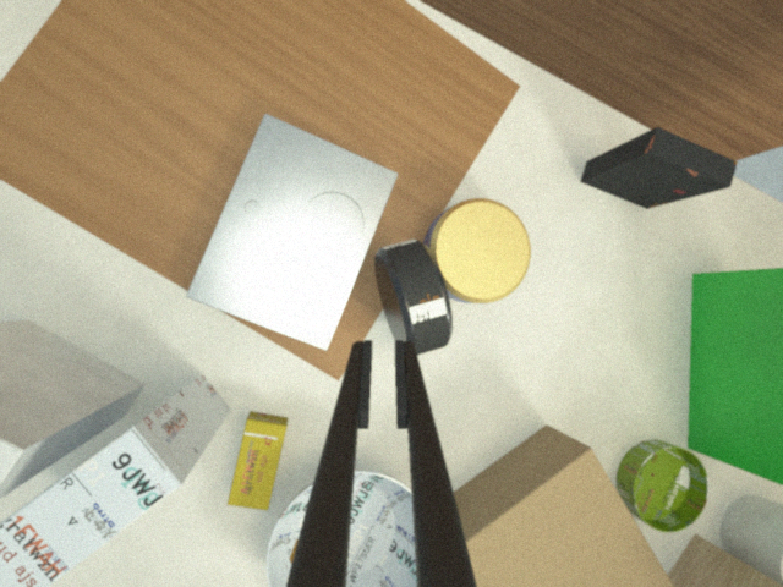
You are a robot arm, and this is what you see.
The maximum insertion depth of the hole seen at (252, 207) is 0.2 inches.
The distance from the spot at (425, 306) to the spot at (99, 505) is 8.2 inches.
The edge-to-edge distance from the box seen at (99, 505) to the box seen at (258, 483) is 0.6 inches.
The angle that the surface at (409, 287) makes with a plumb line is 77°.
